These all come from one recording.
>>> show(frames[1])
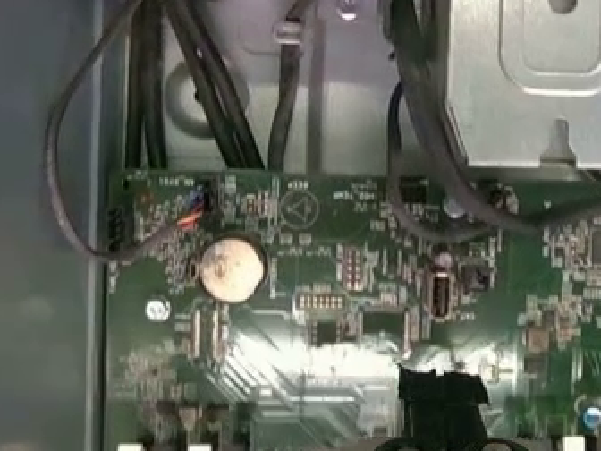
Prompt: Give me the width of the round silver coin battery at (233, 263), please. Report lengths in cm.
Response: 2.0cm

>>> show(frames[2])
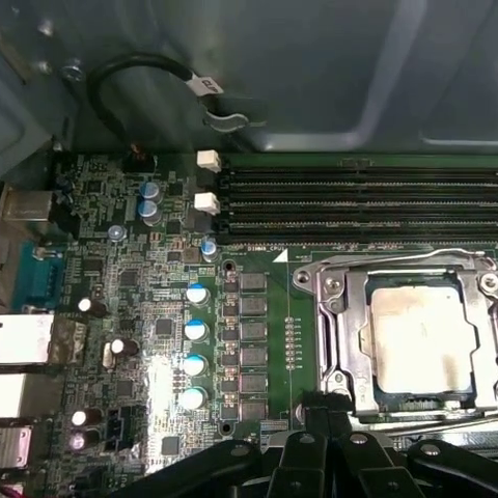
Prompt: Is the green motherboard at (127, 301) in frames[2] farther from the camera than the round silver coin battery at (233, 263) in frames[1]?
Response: no

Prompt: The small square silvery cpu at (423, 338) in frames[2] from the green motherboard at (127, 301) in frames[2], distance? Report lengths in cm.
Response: 12.7cm

